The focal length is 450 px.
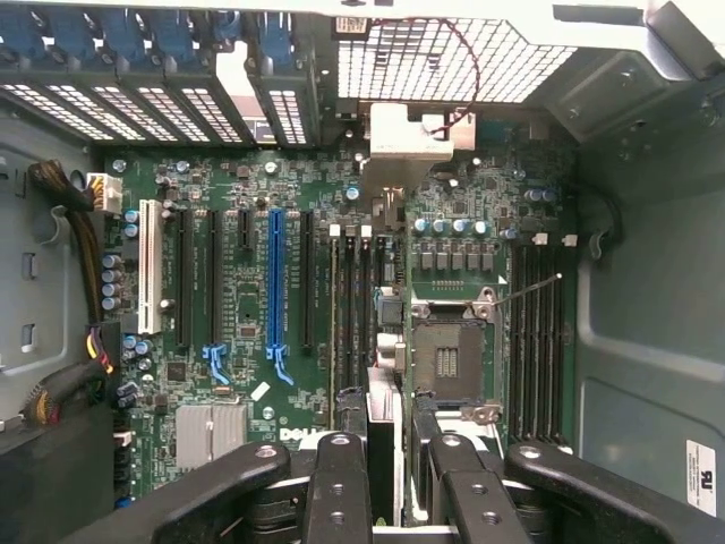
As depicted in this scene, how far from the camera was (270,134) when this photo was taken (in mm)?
275

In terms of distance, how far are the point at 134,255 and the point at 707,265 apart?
323 mm

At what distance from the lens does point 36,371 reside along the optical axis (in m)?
0.242

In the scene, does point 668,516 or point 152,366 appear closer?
point 668,516

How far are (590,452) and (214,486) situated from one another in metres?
0.284

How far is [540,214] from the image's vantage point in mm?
309

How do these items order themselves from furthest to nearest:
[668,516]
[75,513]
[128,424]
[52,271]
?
[128,424] > [52,271] > [75,513] > [668,516]

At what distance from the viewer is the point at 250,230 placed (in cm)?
29.2

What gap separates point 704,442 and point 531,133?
0.194m

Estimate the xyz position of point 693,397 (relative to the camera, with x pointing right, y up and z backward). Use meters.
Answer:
(0.159, -0.057, -0.211)

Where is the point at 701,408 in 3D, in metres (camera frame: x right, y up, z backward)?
(0.159, -0.061, -0.206)

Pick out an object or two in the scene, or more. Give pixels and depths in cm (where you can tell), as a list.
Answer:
- thin black gpu [385,453]
- green motherboard [244,313]: 29.9 cm

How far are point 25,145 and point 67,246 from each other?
62mm

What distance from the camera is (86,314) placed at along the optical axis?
0.942 ft

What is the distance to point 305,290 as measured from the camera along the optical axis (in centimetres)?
29.6

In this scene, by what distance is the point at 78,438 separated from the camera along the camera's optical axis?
9.39 inches

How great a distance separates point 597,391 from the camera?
28.8 centimetres
